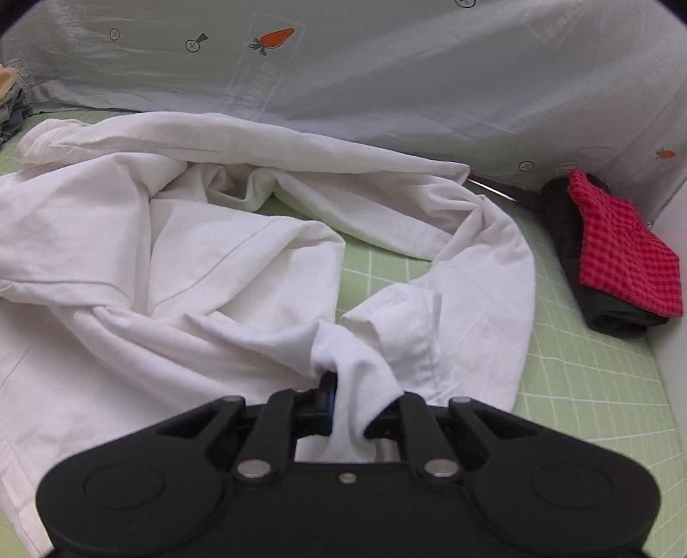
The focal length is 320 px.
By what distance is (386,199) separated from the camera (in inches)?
12.63

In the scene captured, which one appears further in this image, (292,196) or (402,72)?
(402,72)

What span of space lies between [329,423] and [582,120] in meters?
0.518

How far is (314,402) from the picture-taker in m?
0.097

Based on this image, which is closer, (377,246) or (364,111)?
(377,246)

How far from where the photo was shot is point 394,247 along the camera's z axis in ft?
0.997

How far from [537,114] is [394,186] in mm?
264

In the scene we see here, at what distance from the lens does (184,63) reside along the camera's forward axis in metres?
0.362

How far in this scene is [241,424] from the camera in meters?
0.080

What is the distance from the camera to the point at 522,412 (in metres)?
0.228

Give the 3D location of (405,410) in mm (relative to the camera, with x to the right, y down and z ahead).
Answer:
(15, 32, 82)

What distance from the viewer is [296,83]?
15.10 inches

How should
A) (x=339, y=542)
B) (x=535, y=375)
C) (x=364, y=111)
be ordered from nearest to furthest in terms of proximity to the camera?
(x=339, y=542), (x=535, y=375), (x=364, y=111)

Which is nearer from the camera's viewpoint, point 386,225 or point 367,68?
point 386,225

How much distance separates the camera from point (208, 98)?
409 mm

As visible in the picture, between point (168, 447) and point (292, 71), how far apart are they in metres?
0.481

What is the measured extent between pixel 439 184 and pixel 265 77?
0.314 m

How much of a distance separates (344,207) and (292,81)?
10.05 inches

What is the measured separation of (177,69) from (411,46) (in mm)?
374

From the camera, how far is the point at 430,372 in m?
0.153

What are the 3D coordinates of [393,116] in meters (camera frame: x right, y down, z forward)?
(0.060, -0.254, 0.400)

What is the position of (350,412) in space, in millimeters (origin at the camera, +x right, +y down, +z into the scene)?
(0, 39, 100)

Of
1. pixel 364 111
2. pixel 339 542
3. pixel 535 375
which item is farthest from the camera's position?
pixel 364 111
